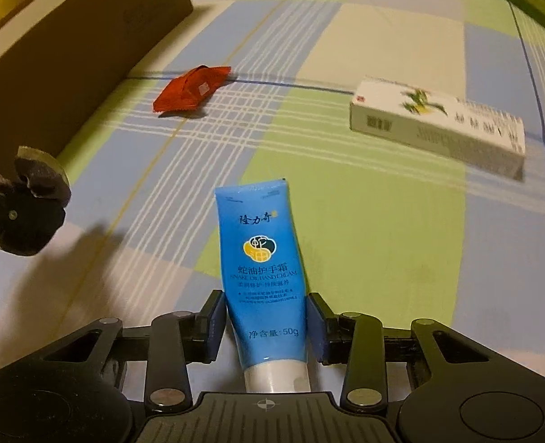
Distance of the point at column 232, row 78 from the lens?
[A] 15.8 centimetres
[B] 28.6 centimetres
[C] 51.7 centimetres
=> [B] 28.6 centimetres
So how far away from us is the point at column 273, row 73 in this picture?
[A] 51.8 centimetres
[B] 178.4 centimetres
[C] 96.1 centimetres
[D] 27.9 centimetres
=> [D] 27.9 centimetres
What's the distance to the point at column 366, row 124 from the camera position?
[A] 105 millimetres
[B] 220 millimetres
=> [B] 220 millimetres
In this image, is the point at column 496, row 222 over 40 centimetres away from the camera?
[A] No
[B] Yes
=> [A] No
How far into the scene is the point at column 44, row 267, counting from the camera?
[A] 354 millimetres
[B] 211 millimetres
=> [B] 211 millimetres
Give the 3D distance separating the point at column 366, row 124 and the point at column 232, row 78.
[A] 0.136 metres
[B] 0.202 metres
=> [A] 0.136 metres
